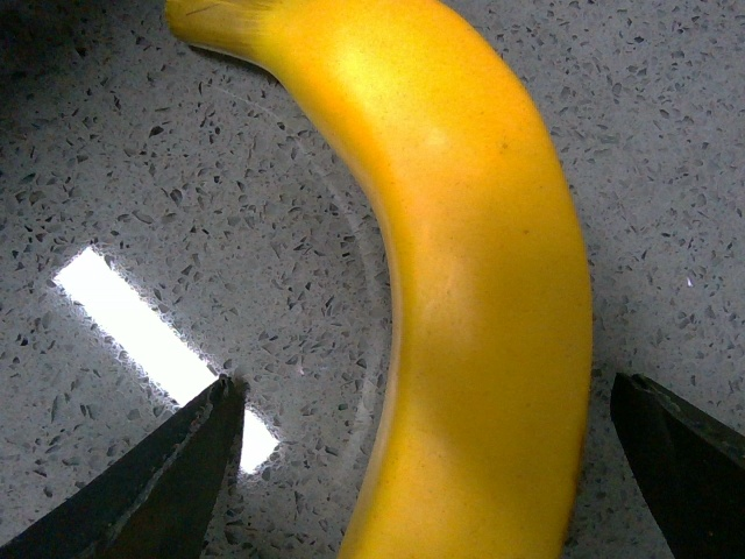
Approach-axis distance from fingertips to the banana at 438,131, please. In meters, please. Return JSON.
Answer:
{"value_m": 0.008}
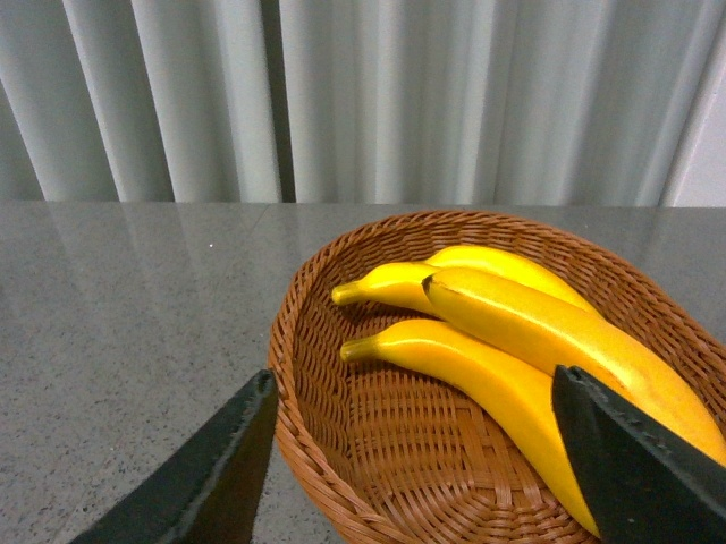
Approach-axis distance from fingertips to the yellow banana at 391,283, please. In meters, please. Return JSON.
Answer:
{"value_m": 0.231}
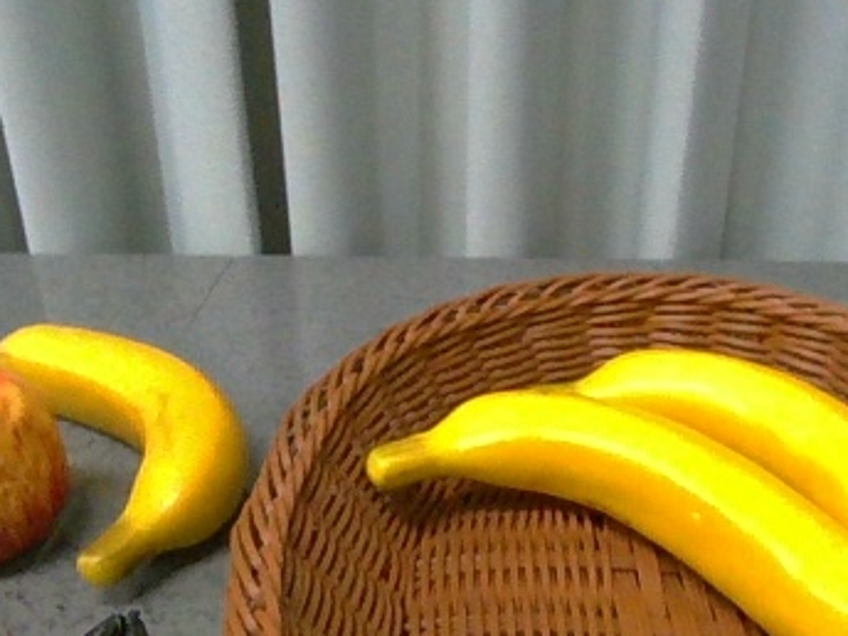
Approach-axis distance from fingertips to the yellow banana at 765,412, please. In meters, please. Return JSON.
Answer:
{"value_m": 0.238}
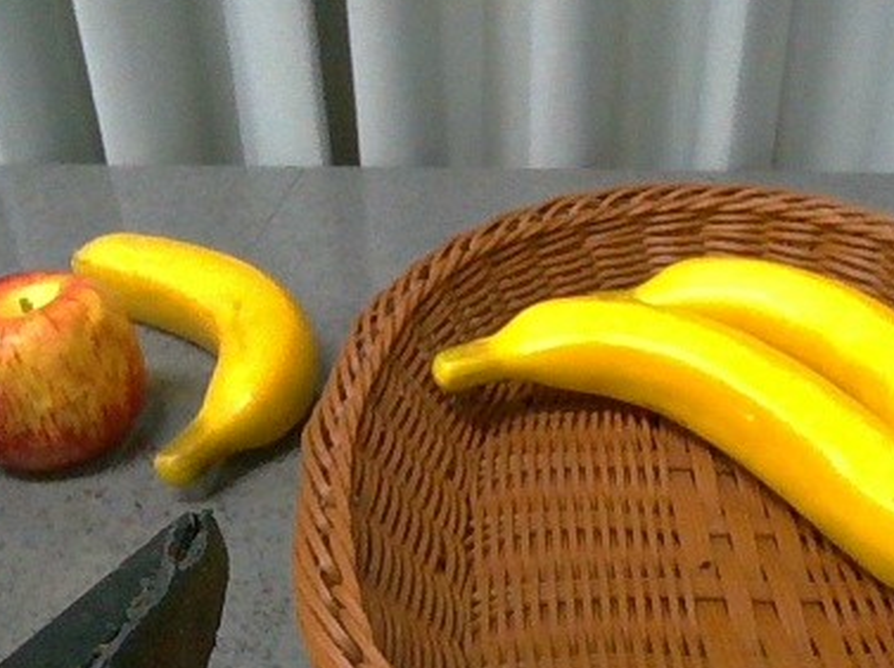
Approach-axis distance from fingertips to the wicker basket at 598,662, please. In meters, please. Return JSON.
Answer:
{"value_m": 0.109}
